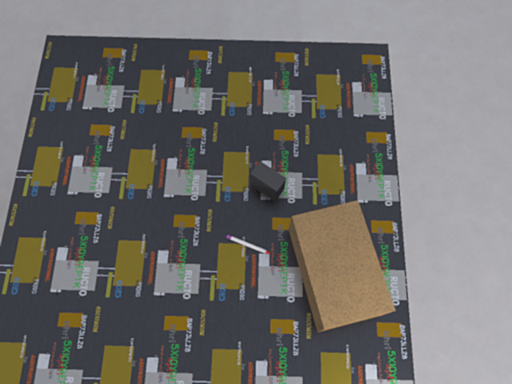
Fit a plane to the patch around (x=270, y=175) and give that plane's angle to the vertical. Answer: About 90°
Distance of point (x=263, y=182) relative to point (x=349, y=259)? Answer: About 269 millimetres
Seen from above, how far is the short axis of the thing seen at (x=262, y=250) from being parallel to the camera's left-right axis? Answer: About 68°
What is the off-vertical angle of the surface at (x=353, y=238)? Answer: About 90°
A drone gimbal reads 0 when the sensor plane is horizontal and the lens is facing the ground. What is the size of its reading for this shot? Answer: About 20°
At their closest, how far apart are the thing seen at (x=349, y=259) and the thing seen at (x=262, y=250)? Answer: About 56 millimetres
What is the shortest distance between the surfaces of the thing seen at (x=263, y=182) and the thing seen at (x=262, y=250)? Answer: About 125 millimetres
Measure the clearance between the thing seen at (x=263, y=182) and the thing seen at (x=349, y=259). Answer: About 78 millimetres
